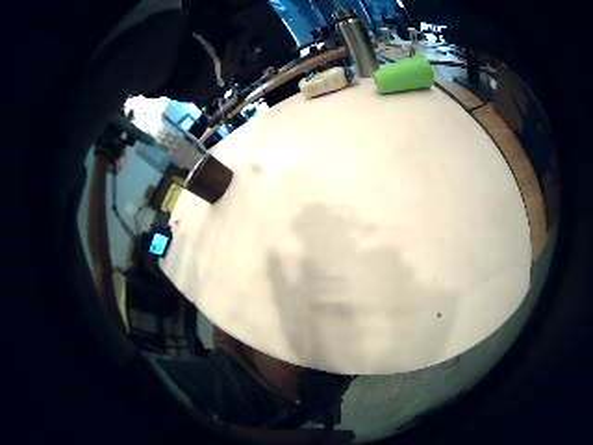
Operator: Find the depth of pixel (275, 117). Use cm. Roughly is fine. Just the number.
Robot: 48
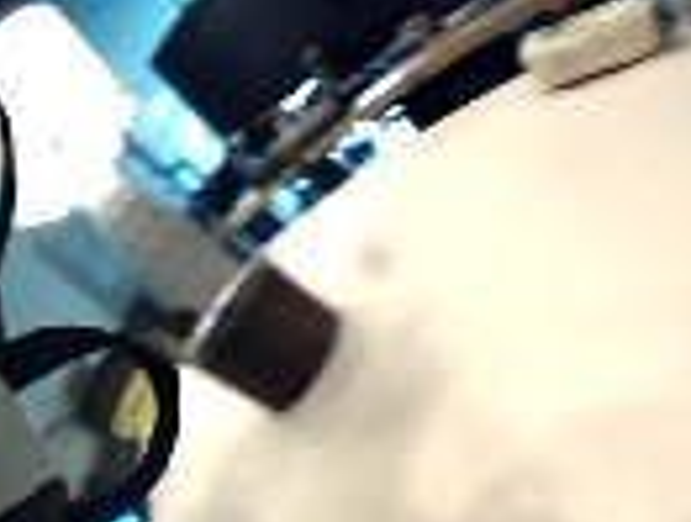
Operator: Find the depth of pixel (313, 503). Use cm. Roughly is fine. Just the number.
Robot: 26
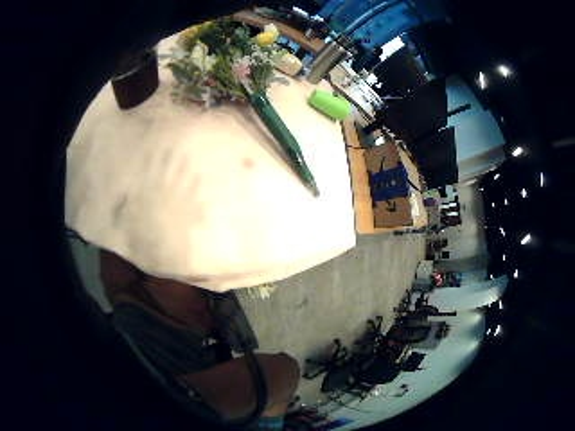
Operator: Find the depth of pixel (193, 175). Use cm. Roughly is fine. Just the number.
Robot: 20
